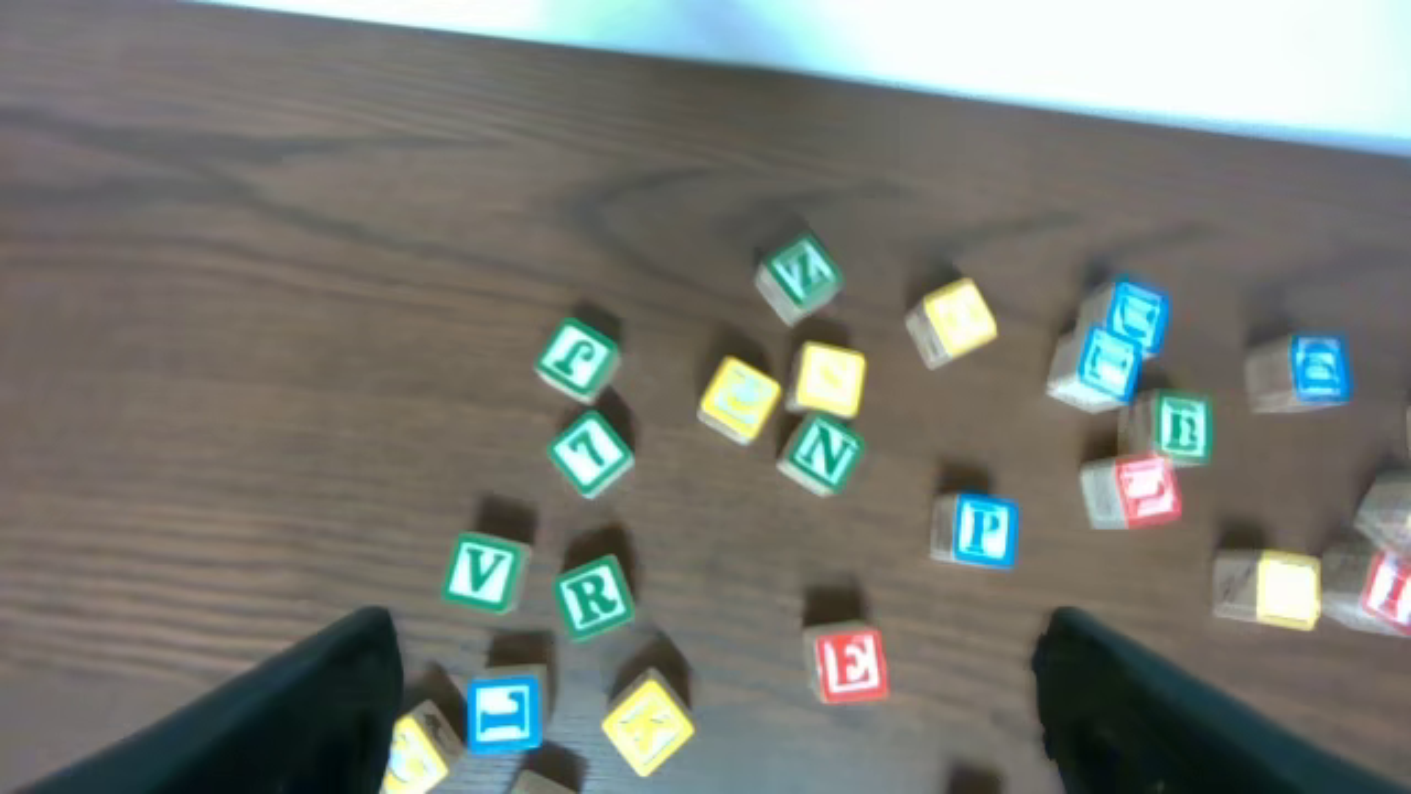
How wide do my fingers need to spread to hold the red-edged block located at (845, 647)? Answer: About 3.4 centimeters across.
